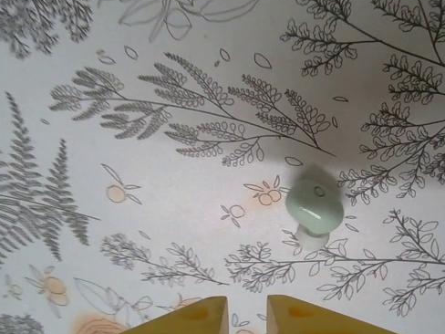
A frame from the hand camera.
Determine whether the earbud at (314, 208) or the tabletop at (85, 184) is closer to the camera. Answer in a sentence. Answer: Weighing the earbud at (314, 208) against the tabletop at (85, 184) for camera distance, the nearer is the earbud.
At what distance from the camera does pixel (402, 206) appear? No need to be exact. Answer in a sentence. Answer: In camera coordinates, pixel (402, 206) has a depth of 125 millimeters.
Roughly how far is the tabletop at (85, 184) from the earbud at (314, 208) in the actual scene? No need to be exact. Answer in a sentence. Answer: The earbud at (314, 208) lies at a distance from the tabletop at (85, 184) of about 97 millimeters.
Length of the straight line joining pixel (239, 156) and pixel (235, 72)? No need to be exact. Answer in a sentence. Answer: From pixel (239, 156) to pixel (235, 72) it is 30 millimeters.
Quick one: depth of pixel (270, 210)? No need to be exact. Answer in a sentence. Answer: The camera sees pixel (270, 210) at a depth of 138 millimeters.
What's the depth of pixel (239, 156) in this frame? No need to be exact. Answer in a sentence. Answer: Pixel (239, 156) sits 134 millimeters from the camera.
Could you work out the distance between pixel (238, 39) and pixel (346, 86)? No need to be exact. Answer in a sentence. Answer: From pixel (238, 39) to pixel (346, 86) it is 39 millimeters.
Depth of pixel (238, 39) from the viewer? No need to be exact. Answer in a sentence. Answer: Pixel (238, 39) is at a depth of 121 millimeters.
